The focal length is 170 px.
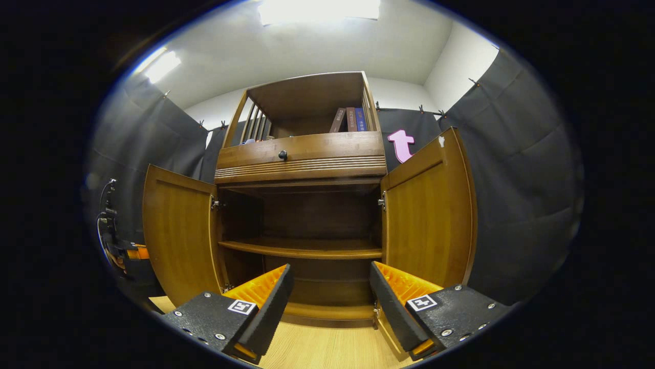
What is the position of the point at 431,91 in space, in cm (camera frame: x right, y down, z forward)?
(154.3, -164.6, 170.2)

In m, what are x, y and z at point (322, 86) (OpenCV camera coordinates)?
(-0.031, -0.563, 0.656)

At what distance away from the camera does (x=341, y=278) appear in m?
0.710

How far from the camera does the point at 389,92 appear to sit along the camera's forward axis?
184.5cm

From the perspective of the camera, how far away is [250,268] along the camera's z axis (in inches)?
24.52

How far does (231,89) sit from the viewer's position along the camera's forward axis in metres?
1.875

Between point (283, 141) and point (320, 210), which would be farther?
point (320, 210)

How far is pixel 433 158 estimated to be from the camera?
6.95 inches

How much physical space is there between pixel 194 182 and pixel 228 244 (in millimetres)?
263

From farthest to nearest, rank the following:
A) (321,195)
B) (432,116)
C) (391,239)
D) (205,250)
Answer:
(432,116)
(321,195)
(205,250)
(391,239)

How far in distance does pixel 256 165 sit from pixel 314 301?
0.640 metres

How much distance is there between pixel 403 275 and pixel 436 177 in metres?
0.144

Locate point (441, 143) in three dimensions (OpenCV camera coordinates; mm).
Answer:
(135, -60, 156)

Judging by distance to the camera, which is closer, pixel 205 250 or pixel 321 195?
pixel 205 250

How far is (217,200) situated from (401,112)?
1351mm

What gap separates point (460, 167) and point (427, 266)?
0.527ft

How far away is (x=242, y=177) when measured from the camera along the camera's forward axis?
458mm

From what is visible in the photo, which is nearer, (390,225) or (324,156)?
(390,225)

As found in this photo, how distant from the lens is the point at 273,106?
0.794 m

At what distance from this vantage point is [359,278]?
69.9 centimetres

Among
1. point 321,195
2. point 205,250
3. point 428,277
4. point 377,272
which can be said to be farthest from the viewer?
point 321,195

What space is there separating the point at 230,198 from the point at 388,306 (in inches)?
25.60

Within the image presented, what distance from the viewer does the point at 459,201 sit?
13.1cm
